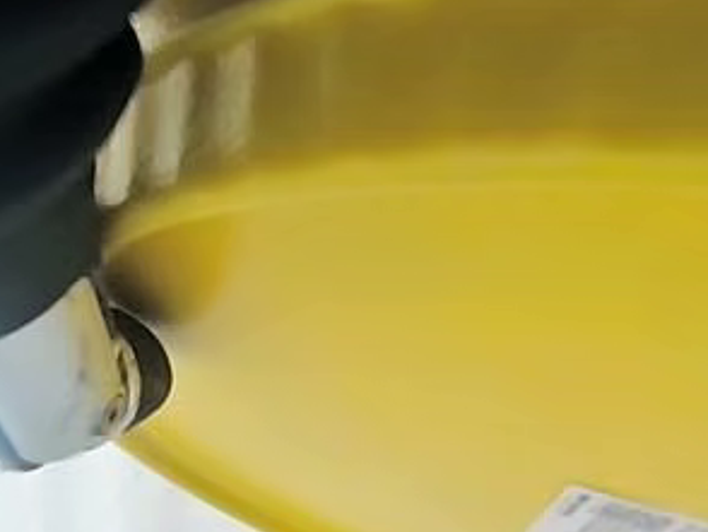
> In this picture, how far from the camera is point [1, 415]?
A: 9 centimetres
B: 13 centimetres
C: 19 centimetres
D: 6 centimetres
A
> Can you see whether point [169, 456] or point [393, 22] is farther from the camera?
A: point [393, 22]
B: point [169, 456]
B
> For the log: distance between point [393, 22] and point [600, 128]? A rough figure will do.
2 centimetres
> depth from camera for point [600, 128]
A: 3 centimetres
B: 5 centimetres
B
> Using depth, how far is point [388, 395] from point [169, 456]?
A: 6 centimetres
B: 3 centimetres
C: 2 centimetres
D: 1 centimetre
A
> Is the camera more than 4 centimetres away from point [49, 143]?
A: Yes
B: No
A
